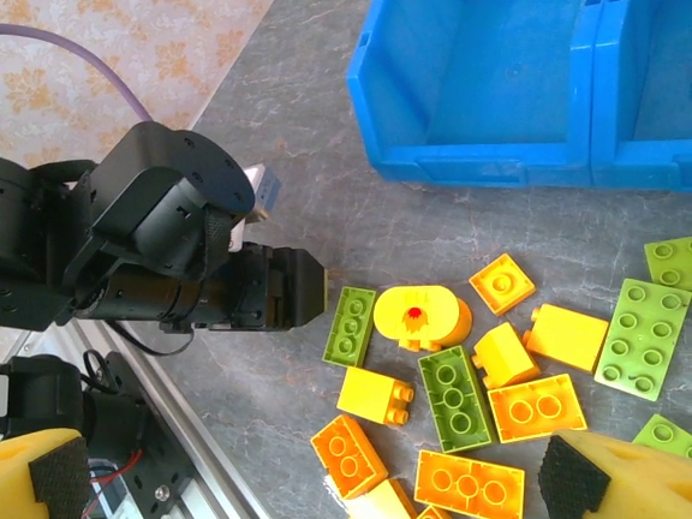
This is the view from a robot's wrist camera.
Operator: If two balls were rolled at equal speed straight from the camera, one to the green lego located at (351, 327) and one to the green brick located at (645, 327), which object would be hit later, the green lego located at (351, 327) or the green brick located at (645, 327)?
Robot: the green lego
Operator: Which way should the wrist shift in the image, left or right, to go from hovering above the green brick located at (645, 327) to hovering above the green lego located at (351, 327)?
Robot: left
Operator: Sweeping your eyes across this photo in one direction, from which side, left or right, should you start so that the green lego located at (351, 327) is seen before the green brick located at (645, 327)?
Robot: left
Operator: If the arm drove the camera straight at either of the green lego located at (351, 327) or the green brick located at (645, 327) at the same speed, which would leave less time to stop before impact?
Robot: the green brick
